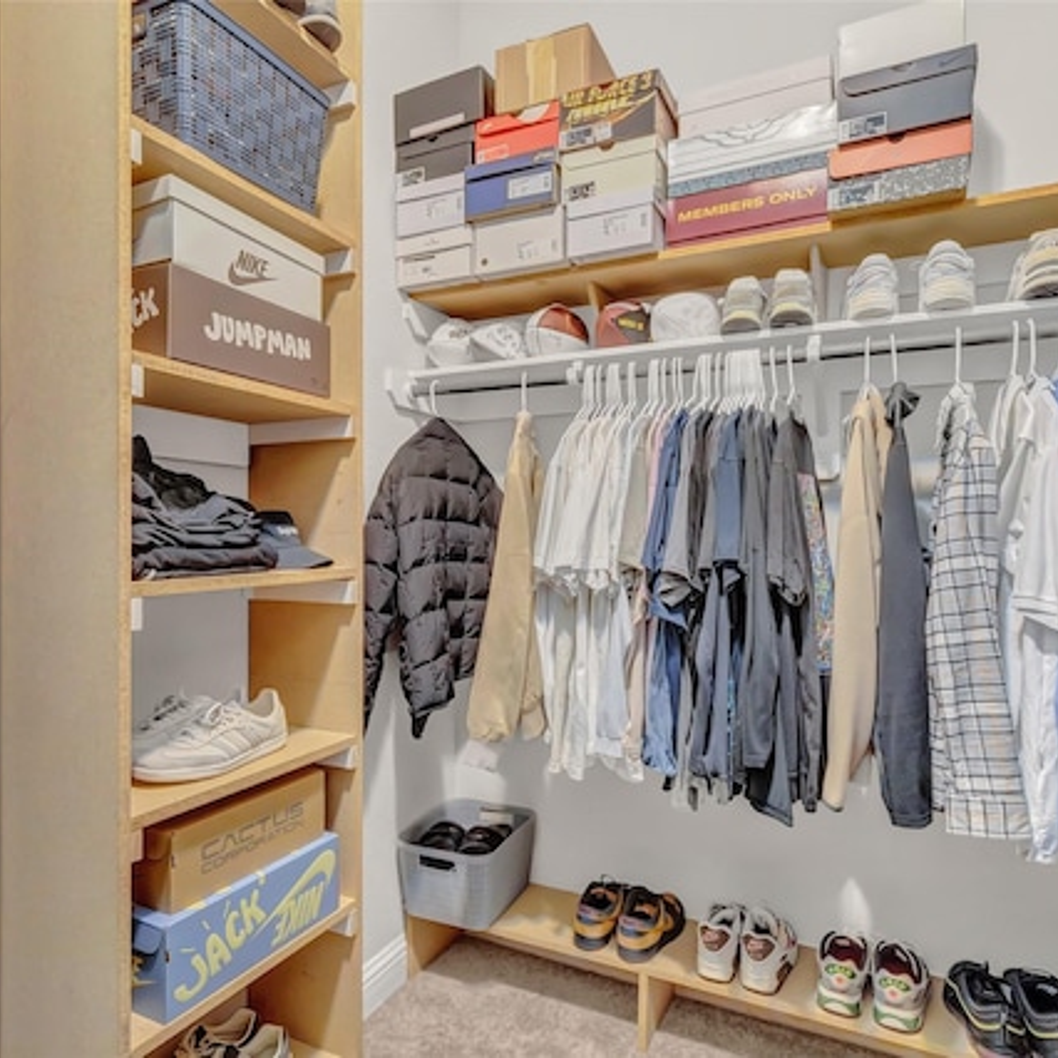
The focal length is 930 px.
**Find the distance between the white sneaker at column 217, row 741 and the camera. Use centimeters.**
approx. 142.2 cm

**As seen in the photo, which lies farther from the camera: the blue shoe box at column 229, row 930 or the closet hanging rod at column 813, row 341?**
the closet hanging rod

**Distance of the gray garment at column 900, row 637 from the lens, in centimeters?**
approx. 161.6 cm

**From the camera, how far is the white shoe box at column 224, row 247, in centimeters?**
approx. 144.5 cm

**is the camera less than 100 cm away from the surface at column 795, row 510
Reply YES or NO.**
NO

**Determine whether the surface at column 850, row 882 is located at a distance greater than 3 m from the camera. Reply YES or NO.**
NO

